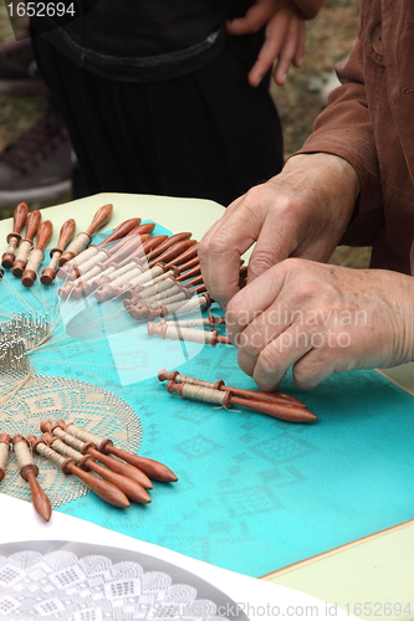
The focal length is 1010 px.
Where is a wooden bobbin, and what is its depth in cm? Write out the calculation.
Pixel: (244, 403)
Opposite edges: (167, 386), (316, 419)
Size in pixels = sqrt((316 - 167)^2 + (419 - 386)^2) = 153 px
Real size: about 10.0 cm
Depth = focal length * real size / size in pixels = 1010 * 10.0 / 153 = 66.0 cm
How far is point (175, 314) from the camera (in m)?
0.766
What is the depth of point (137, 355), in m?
0.730
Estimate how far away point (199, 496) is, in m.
0.611
